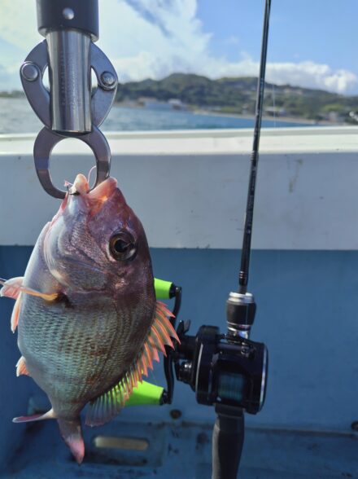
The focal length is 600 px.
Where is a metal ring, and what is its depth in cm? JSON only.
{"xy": [53, 140], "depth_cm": 34.4}
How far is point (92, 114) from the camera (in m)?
0.339
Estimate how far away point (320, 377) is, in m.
0.606
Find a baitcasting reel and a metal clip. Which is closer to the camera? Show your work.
Baitcasting reel: pixel (219, 358), depth ≈ 41.2 cm
Metal clip: pixel (67, 101), depth ≈ 32.5 cm
Comparison: 32.5 < 41.2
Closer: metal clip
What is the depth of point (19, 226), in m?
0.526
